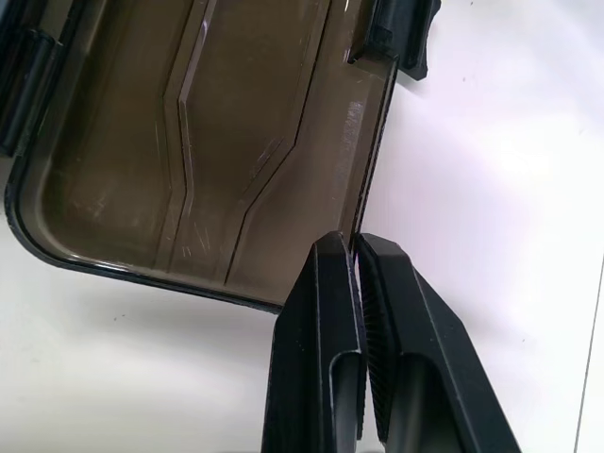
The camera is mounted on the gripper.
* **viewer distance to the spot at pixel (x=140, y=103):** 10.2 cm
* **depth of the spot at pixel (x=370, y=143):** 12.4 cm
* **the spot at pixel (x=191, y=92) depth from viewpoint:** 10.6 cm
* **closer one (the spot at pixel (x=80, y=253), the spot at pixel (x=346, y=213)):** The spot at pixel (x=80, y=253)
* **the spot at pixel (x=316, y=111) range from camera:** 11.8 cm
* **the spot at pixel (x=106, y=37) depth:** 10.1 cm
